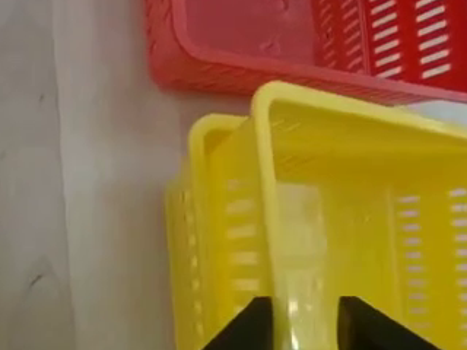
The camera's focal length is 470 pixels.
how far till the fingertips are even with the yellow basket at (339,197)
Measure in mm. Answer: Approximately 114 millimeters.
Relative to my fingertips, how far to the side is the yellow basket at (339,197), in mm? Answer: 27 millimeters to the right.
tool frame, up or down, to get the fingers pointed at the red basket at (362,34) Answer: Up.
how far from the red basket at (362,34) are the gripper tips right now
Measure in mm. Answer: Approximately 185 millimeters.
